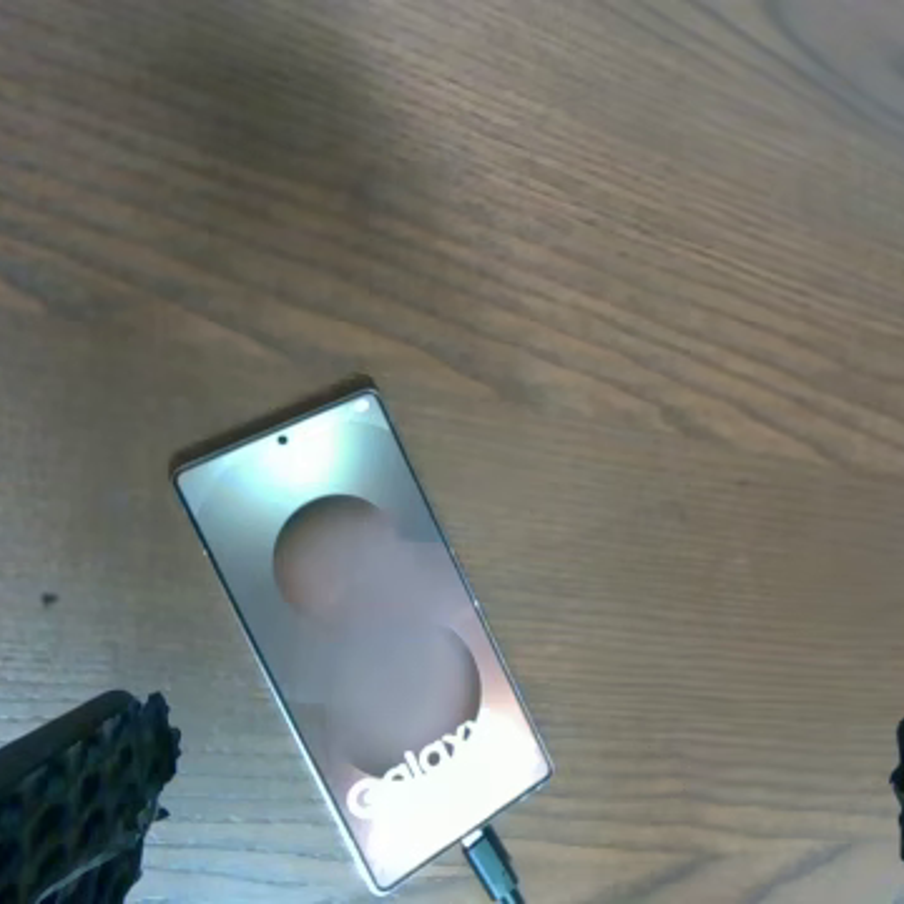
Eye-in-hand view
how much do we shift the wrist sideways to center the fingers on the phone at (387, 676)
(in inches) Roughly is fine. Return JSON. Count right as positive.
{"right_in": -2}

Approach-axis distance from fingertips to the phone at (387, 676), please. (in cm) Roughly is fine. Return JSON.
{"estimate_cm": 16}

